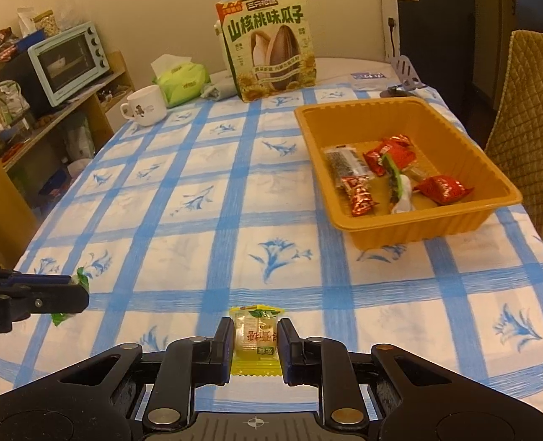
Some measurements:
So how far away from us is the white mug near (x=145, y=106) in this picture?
Roughly 66.8 centimetres
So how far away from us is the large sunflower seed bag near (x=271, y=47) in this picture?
Roughly 62.2 centimetres
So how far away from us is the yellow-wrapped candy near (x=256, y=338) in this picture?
Roughly 12.4 centimetres
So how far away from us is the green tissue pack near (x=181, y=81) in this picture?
Roughly 75.4 centimetres
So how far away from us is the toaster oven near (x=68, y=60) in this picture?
Roughly 106.5 centimetres
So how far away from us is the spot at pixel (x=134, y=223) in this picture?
Roughly 42.5 centimetres
